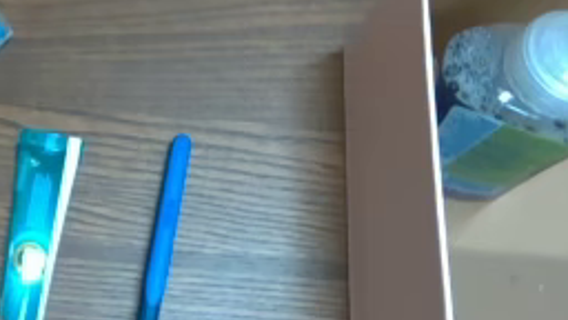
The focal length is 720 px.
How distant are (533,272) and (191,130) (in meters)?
0.200

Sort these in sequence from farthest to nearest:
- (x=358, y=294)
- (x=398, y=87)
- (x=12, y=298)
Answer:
(x=358, y=294) > (x=398, y=87) > (x=12, y=298)

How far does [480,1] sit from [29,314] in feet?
0.881

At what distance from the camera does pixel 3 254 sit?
13.39 inches

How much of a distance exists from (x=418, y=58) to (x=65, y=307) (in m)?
0.201

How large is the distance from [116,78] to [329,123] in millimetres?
121

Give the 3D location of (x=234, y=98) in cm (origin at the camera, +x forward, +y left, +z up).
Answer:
(40.1, 2.9, 3.4)

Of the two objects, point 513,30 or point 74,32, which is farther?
point 74,32

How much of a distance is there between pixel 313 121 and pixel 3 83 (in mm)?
171

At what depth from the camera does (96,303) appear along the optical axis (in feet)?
1.134

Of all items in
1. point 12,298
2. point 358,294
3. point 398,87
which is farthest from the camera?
point 358,294

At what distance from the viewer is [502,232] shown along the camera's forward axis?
0.416 metres

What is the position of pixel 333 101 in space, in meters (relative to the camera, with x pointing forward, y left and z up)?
(0.416, -0.027, 0.033)

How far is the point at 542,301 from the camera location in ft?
1.340

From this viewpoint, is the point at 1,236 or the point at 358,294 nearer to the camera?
the point at 1,236

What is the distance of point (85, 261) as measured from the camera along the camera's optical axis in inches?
13.78

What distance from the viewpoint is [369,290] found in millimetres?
354

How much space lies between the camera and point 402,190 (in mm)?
325

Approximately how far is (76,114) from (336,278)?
0.528ft

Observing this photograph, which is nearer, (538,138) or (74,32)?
(538,138)

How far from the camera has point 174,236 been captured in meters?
0.352

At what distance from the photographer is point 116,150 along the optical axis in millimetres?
373

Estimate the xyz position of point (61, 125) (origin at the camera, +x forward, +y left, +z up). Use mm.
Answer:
(369, 118, 18)
